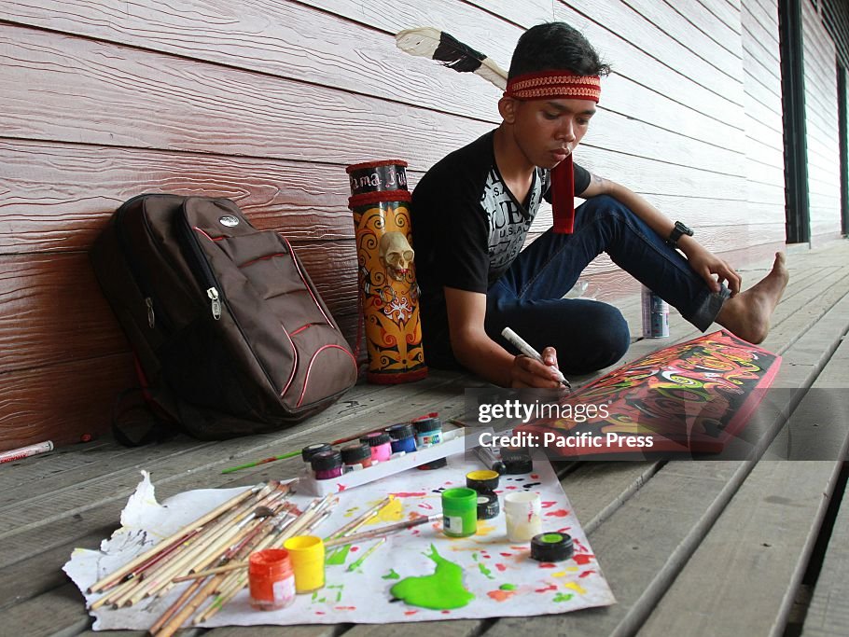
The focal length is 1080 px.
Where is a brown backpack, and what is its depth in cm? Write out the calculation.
Position in the image: (218, 317)
Endpoints: (118, 210), (313, 414)
Apparent size = √((313 - 118)² + (414 - 210)²) = 282 px
True size ≈ 42.8 cm
Distance from the camera = focal length × true size / apparent size = 1080 × 42.8 / 282 = 163.9 cm
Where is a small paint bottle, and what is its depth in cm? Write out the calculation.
Position in the image: (271, 580)
Endpoints: (270, 609), (271, 548)
Apparent size = √((271 - 270)² + (609 - 548)²) = 61 px
True size ≈ 6.1 cm
Distance from the camera = focal length × true size / apparent size = 1080 × 6.1 / 61 = 108.0 cm
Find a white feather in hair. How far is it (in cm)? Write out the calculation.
Position in the image: (450, 53)
Endpoints: (399, 32), (506, 76)
Apparent size = √((506 - 399)² + (76 - 32)²) = 116 px
True size ≈ 23.4 cm
Distance from the camera = focal length × true size / apparent size = 1080 × 23.4 / 116 = 217.9 cm
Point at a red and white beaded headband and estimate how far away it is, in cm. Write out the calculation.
Position in the image: (554, 86)
Endpoints: (507, 86), (600, 86)
Apparent size = 600 - 507 = 93 px
True size ≈ 15.5 cm
Distance from the camera = focal length × true size / apparent size = 1080 × 15.5 / 93 = 180.0 cm
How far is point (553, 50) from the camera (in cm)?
180.1
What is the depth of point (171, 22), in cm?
179.1
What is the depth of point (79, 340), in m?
1.687
